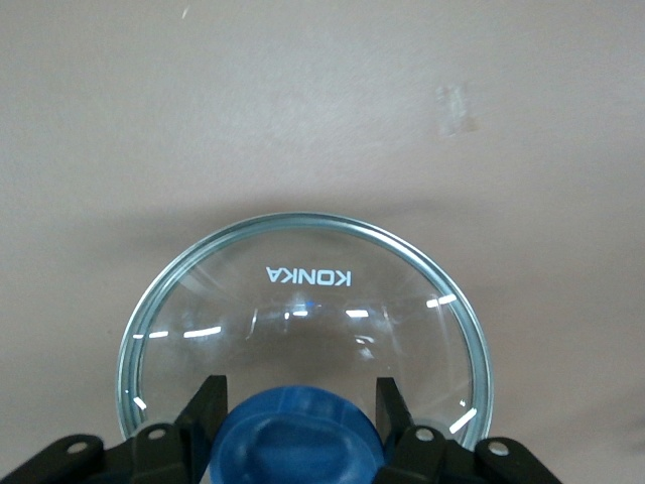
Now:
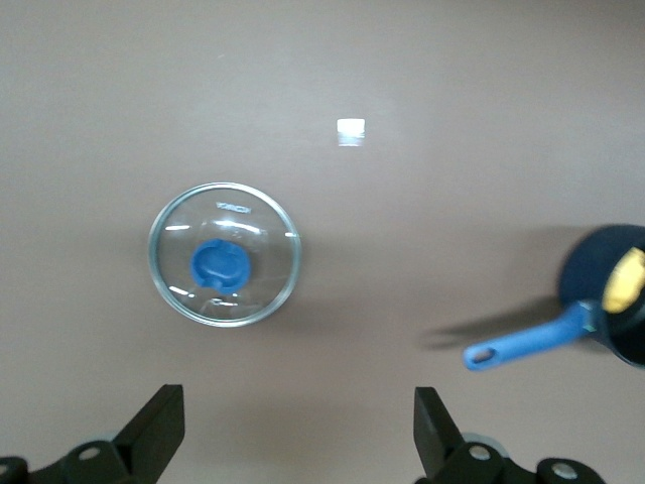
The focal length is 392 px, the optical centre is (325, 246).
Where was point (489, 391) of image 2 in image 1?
out of view
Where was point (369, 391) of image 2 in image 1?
out of view
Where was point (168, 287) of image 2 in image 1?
hidden
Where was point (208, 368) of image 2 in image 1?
out of view
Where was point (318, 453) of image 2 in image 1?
out of view
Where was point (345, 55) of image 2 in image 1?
out of view
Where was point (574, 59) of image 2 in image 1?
out of view
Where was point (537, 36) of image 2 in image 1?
out of view
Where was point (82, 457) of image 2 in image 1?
on the gripper
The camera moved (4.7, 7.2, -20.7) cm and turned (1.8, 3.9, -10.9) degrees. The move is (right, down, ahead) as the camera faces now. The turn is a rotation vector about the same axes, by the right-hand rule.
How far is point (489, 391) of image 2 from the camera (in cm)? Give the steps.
Match in image 1: out of view, so can't triangulate
Estimated depth ≈ 53.4 cm
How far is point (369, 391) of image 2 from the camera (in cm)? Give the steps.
Match in image 1: out of view, so can't triangulate
Estimated depth ≈ 51.3 cm
